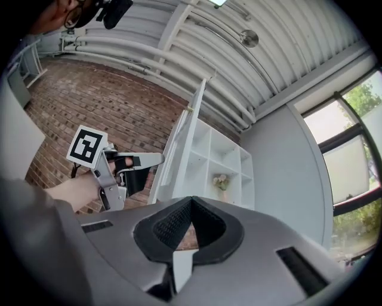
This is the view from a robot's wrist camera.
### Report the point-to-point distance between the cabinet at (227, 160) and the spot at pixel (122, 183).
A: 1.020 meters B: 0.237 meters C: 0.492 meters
A

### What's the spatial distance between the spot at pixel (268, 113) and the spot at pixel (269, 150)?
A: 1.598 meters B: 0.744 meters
B

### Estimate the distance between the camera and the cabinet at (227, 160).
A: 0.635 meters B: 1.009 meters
B

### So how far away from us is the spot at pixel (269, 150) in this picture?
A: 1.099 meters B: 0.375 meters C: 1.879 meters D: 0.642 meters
A

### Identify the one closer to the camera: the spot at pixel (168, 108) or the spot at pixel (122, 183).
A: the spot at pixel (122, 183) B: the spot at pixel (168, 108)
A

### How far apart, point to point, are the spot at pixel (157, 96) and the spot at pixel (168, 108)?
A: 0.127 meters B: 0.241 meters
B

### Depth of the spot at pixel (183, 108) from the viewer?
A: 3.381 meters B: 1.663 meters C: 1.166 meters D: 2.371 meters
C

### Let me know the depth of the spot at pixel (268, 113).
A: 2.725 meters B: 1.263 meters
B

